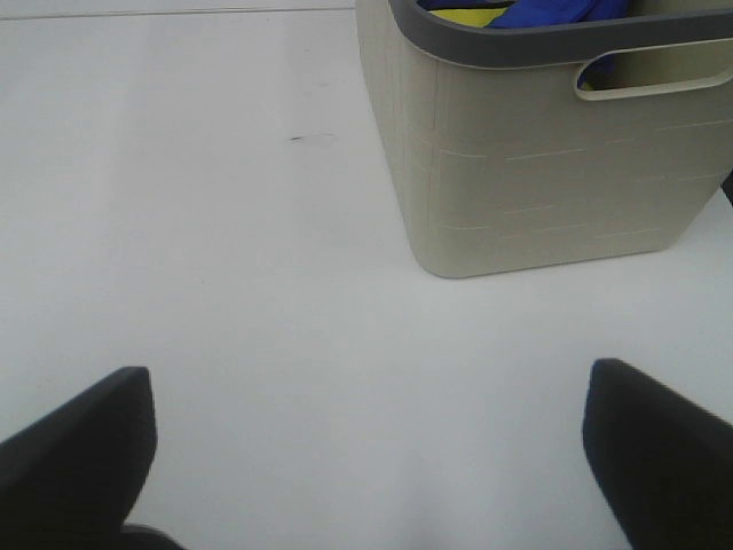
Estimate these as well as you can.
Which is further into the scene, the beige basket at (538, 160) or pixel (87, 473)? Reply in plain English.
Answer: The beige basket at (538, 160).
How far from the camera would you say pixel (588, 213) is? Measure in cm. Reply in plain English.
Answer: Its depth is about 39.6 cm.
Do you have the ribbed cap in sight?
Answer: No.
